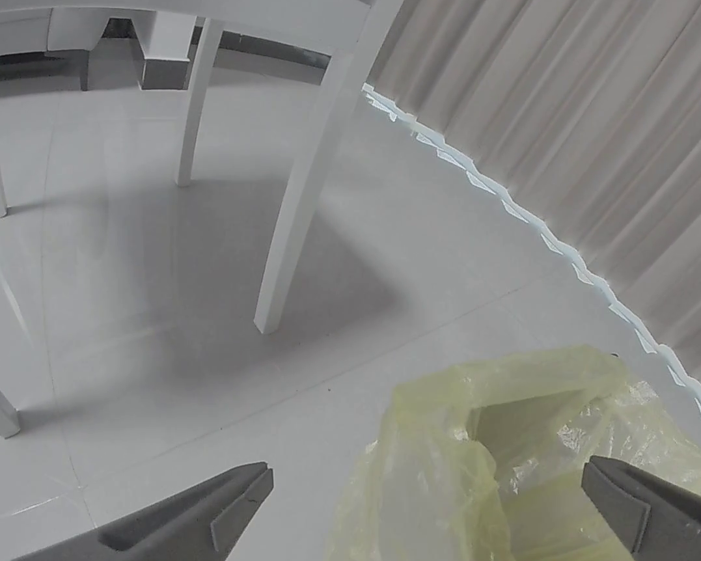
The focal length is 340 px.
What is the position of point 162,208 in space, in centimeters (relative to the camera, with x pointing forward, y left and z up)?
(57.2, 33.6, 12.7)

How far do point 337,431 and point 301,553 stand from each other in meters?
0.148

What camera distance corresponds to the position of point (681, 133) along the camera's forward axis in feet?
2.523

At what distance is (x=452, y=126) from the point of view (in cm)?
148.9

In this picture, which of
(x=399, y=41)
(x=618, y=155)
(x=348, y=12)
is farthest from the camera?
(x=399, y=41)

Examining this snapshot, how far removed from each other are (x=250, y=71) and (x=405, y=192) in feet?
3.221

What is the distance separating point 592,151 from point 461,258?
2.679 ft

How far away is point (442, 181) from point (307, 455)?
3.545 feet

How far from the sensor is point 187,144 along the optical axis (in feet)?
1.894

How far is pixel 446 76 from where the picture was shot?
143.8 centimetres

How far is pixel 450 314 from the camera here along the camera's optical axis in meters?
0.636

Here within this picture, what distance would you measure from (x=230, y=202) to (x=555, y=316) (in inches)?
32.64

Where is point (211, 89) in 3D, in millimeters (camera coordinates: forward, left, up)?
(1062, 494, 648)

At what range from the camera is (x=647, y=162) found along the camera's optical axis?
89.0 cm

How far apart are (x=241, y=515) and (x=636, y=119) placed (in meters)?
1.487

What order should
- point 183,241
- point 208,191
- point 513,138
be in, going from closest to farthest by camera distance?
point 183,241
point 208,191
point 513,138

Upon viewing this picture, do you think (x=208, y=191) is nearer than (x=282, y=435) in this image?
No

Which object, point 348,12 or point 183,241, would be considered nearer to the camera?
point 348,12

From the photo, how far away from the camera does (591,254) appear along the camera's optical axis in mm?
1119

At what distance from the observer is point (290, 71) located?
1.596 meters

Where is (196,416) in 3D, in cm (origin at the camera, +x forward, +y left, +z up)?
(35.2, 17.5, -14.7)

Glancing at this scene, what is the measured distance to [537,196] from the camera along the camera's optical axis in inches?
49.31

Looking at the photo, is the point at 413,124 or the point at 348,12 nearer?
the point at 348,12
